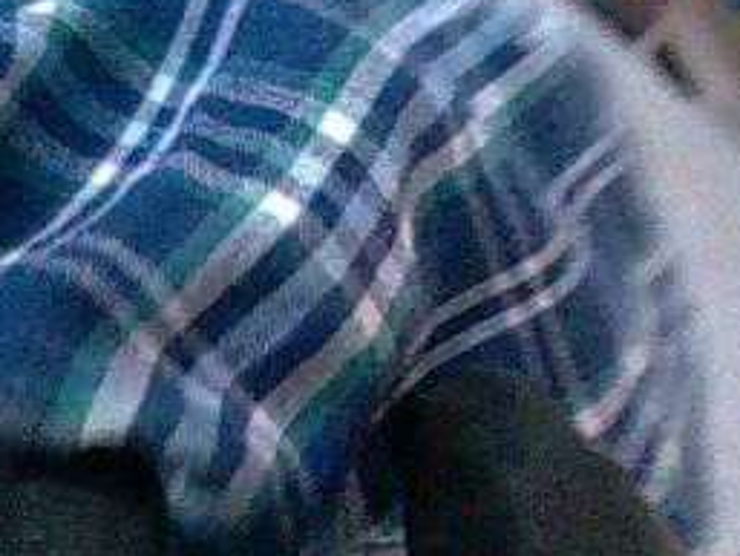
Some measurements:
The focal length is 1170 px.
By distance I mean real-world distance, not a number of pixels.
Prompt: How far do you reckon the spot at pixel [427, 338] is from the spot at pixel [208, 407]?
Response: around 1.3 inches

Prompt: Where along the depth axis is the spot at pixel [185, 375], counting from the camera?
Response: around 3.2 inches

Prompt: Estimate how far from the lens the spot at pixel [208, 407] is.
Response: around 3.2 inches

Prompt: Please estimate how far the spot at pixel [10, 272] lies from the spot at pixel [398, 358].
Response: around 1.3 inches

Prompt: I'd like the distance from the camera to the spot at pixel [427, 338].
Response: around 4.3 inches

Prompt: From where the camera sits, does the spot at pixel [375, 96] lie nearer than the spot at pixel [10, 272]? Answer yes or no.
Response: no

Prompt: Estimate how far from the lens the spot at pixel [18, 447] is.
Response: around 3.0 inches

